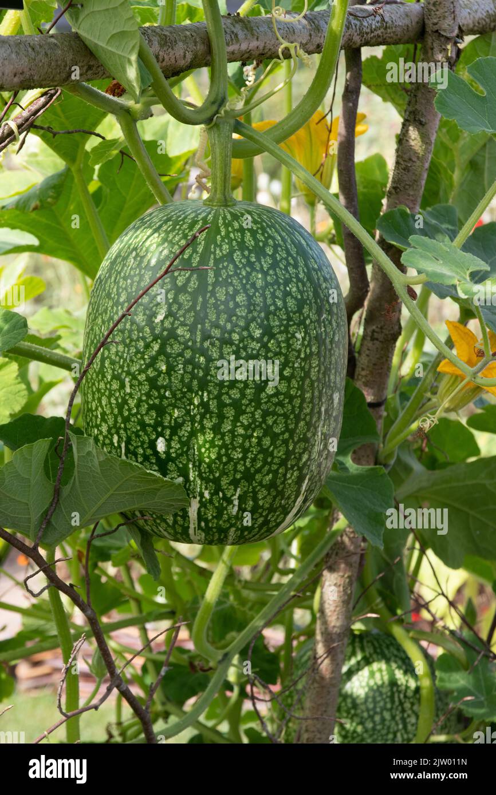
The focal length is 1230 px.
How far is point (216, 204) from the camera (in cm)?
77.9
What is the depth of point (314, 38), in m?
0.85
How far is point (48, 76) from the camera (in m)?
0.70
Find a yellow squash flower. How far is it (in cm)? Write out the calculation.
Location: (308, 150)
Edges: (232, 182), (367, 126)
Size in the image = sqrt((367 - 232)**2 + (182 - 126)**2) = 146 px
True size ~ 12.2 cm
Distance = focal length * true size / size in the image = 1230 * 12.2 / 146 = 102.8 cm
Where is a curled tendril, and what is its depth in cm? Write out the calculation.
Location: (200, 165)
Edges: (195, 198), (204, 127)
Size in the image = sqrt((204 - 195)**2 + (198 - 127)**2) = 72 px
True size ~ 4.7 cm
Distance = focal length * true size / size in the image = 1230 * 4.7 / 72 = 80.3 cm
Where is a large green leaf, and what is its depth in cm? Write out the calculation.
Location: (353, 479)
Edges: (347, 378), (371, 542)
Size in the image = sqrt((371 - 347)**2 + (542 - 378)**2) = 166 px
True size ~ 12.5 cm
Distance = focal length * true size / size in the image = 1230 * 12.5 / 166 = 92.6 cm
